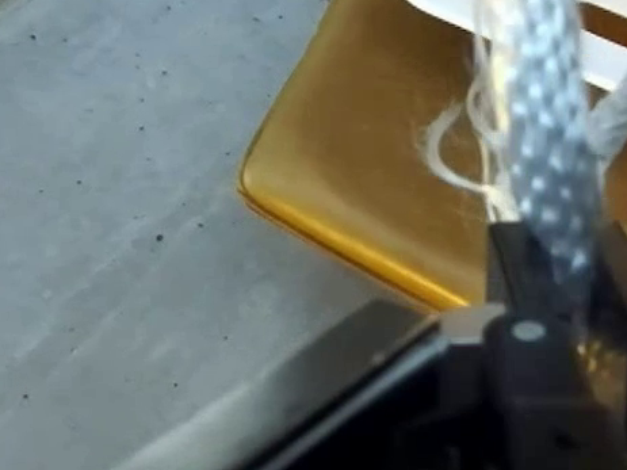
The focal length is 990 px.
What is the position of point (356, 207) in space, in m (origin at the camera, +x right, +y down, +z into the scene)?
(0.025, -0.016, 0.570)

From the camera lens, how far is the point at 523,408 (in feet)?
0.34

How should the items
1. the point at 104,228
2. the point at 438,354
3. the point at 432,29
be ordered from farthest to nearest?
the point at 104,228 → the point at 432,29 → the point at 438,354

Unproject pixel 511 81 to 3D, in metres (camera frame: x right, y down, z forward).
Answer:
(0.032, -0.025, 0.158)

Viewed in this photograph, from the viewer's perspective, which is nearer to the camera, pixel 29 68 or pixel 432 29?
pixel 432 29

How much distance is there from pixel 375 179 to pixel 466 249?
6.8cm

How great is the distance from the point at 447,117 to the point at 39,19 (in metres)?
0.40

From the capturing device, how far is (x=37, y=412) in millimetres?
635

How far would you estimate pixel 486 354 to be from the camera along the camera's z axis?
0.403 ft

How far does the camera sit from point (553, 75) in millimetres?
155

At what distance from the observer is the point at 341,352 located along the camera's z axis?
0.12 m

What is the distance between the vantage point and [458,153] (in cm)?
59.2

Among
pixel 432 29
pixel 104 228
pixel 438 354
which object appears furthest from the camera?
pixel 104 228

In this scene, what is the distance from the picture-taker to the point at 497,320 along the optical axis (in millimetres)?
129

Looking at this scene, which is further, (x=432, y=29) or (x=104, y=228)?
(x=104, y=228)

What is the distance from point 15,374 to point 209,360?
121 mm

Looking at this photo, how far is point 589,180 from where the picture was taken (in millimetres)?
155

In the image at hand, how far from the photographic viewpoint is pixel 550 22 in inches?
6.10

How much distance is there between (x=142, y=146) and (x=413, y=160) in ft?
0.89

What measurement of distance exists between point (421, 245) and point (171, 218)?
0.25 m

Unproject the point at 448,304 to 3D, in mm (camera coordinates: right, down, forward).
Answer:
(76, 38, 549)

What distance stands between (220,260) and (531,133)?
1.914 feet
